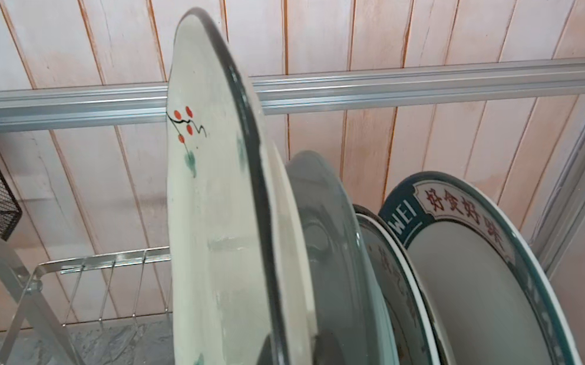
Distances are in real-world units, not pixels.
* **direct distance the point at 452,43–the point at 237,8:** 25.0 centimetres.
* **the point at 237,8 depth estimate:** 40.2 centimetres.
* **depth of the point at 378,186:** 57.7 centimetres.
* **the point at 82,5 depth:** 38.5 centimetres.
